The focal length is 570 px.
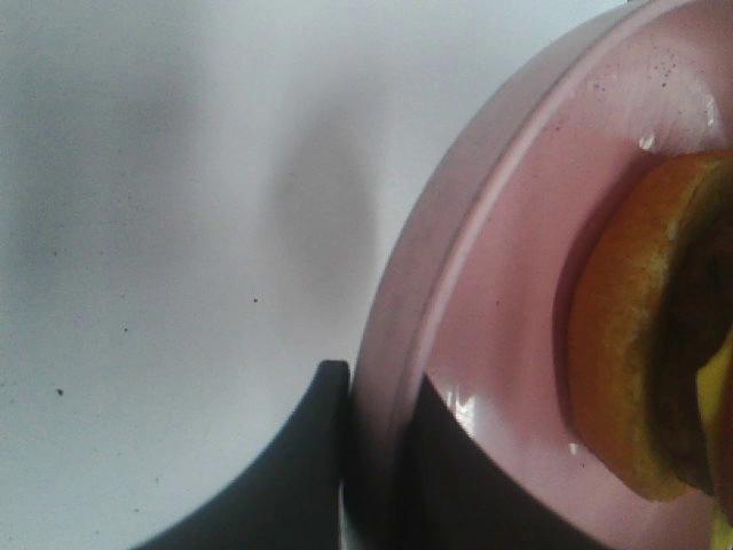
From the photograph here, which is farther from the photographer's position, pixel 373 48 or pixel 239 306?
pixel 373 48

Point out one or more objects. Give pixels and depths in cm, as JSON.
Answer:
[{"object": "burger", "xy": [632, 345], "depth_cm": 13.6}, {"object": "pink plate", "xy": [504, 288], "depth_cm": 14.0}]

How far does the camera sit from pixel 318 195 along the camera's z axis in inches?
8.37

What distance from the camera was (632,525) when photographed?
166 millimetres

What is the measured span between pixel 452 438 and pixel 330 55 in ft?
0.524

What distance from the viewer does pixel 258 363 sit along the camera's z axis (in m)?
0.203

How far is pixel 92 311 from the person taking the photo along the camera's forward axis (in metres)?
0.163

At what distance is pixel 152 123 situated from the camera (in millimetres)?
169

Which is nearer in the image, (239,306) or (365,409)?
(365,409)

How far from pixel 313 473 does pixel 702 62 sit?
0.141m

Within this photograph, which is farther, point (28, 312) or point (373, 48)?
point (373, 48)

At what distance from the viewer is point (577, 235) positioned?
151 mm

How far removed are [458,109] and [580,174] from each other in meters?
0.124

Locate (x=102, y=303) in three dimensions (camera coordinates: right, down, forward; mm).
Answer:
(-75, 14, 165)

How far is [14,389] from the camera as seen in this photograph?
6.02 inches

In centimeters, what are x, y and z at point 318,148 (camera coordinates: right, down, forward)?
(-1.7, -3.9, 21.0)

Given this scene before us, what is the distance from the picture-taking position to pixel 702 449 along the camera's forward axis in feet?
0.433

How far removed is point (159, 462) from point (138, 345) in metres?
0.040
